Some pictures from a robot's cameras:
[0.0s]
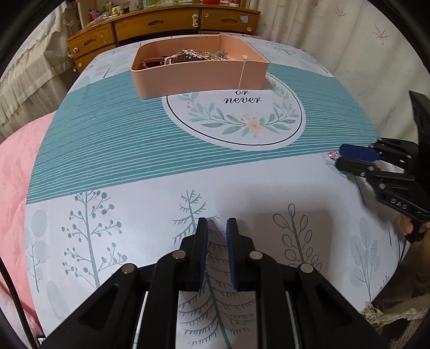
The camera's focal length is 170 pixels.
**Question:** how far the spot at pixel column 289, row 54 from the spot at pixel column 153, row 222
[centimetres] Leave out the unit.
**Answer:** 49.8

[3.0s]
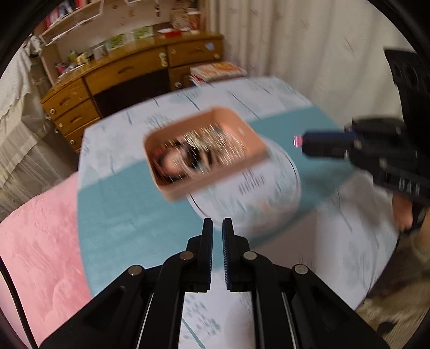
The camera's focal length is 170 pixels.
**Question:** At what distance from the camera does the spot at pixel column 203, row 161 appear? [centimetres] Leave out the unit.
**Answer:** 27.9

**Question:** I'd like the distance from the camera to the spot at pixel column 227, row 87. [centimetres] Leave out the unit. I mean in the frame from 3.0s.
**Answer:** 42.8

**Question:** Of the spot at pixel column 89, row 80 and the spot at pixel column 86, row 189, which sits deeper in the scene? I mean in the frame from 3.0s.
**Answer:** spot at pixel column 89, row 80

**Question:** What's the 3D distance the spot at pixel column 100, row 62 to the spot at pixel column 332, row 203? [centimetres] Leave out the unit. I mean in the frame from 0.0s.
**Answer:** 52.1

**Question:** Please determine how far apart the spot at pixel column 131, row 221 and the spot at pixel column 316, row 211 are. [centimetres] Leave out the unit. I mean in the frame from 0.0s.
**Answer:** 17.4

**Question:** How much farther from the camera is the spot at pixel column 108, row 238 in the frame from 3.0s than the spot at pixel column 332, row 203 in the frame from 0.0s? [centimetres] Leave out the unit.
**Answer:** 7.3

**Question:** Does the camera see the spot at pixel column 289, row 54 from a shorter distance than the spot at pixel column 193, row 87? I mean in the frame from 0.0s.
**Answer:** No.

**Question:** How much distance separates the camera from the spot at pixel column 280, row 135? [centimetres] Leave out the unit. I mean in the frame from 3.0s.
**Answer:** 32.9

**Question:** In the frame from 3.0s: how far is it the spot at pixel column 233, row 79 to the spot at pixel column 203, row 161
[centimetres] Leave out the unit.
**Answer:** 67.5

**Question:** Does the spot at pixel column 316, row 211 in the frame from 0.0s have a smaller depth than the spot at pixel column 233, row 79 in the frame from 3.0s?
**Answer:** Yes.

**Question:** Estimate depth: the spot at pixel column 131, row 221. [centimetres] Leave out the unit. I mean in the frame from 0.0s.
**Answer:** 12.5

